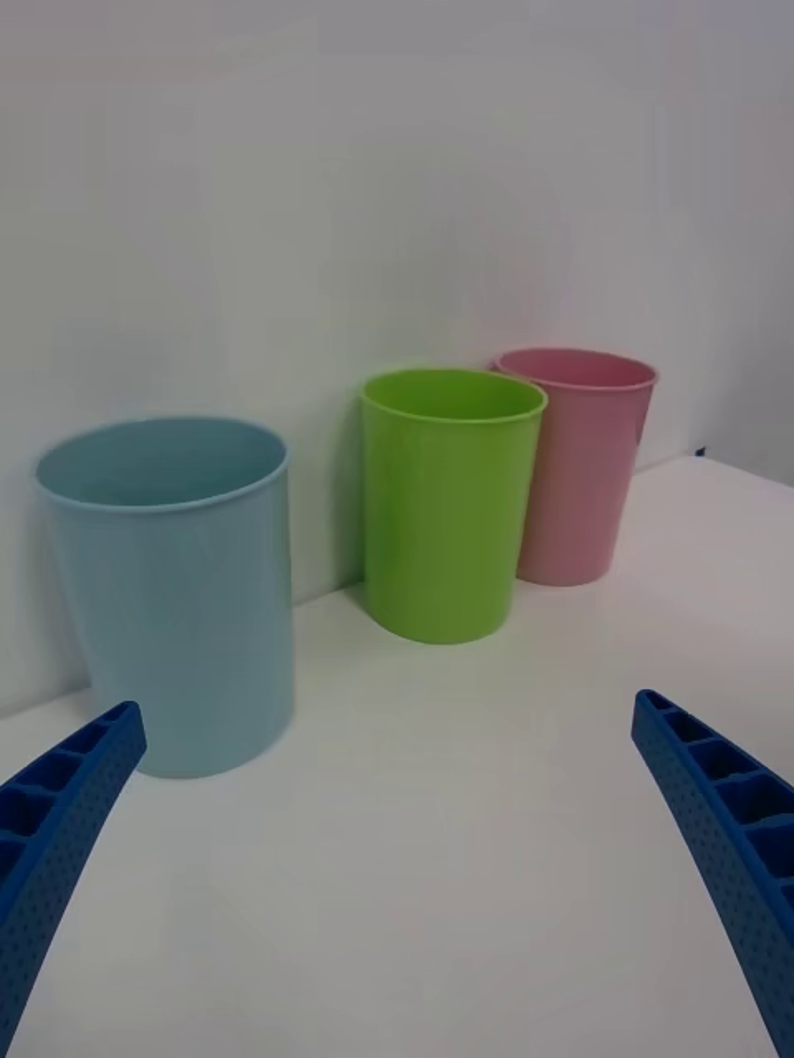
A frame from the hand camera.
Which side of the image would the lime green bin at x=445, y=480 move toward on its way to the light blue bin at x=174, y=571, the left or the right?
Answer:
left
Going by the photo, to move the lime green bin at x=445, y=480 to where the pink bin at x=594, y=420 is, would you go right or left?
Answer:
right
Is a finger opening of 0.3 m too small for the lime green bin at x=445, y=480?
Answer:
no
